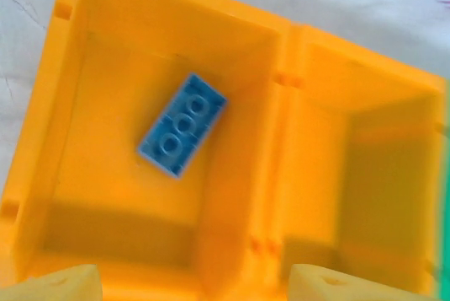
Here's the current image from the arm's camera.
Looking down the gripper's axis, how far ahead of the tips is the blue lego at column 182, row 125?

0.135 m more.

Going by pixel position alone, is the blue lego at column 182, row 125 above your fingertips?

Yes.

